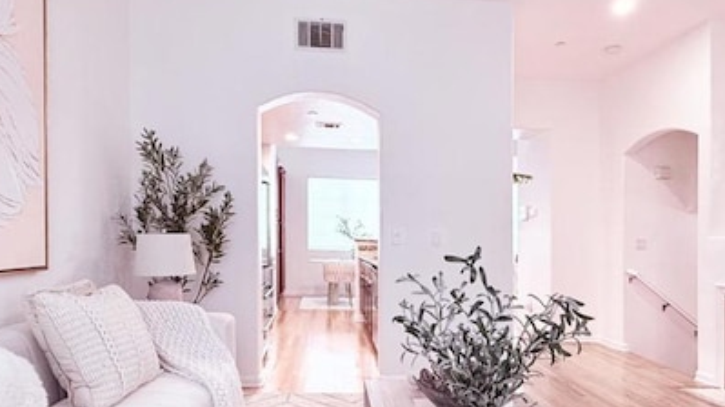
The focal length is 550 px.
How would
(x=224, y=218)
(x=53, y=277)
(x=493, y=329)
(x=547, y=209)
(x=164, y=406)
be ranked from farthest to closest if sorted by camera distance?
(x=547, y=209) → (x=224, y=218) → (x=53, y=277) → (x=164, y=406) → (x=493, y=329)

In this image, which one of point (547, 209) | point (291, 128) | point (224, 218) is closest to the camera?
point (224, 218)

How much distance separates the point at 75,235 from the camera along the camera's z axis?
9.43ft

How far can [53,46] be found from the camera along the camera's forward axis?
2.66 m

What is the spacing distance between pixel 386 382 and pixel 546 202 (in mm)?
3919

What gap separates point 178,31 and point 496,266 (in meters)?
2.80

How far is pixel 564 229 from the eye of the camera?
560 cm

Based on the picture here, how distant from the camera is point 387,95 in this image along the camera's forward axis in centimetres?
400

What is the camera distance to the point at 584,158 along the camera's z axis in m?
5.65

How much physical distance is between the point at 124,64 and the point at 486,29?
2.56 metres

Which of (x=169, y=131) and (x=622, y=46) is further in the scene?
(x=622, y=46)

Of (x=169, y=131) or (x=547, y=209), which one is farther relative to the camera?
(x=547, y=209)

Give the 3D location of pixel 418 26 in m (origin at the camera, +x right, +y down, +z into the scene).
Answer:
(0.42, -1.31, 4.04)

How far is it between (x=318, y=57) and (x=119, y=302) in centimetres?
236

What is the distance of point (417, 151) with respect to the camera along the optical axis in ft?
13.1

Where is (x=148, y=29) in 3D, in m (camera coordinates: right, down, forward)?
(-1.46, -1.18, 3.80)

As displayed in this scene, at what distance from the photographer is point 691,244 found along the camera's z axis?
5278 millimetres

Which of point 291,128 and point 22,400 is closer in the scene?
point 22,400

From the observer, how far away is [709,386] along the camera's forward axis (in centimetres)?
402

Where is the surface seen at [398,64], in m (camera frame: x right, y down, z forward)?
(0.27, -1.02, 4.02)

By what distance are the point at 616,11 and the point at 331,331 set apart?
165 inches

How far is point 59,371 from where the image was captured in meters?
1.92

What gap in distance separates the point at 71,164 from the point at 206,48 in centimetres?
140
